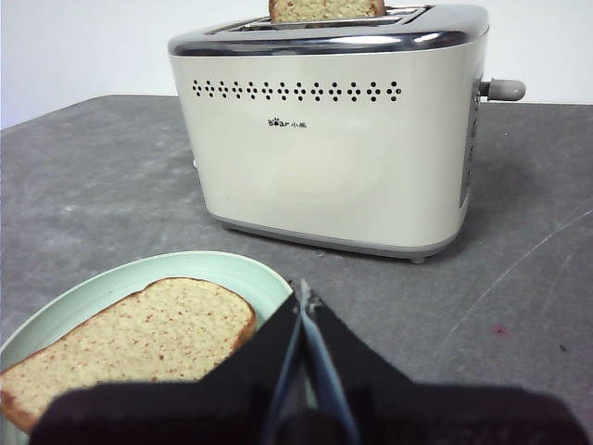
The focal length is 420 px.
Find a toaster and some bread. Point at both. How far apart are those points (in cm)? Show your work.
Toaster: at (334, 167), depth ≈ 31.6 cm
Bread: at (130, 337), depth ≈ 27.2 cm
Offset in the image plane ≈ 17.9 cm
Depth offset = 31.6 - 27.2 = 4.4 cm
Straight-line distance = sqrt(offset in the image plane^2 + depth offset^2) = sqrt(17.9^2 + 4.4^2) = 18.4 cm
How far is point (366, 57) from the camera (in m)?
0.264
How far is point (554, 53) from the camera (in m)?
0.592
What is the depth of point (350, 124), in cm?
29.3
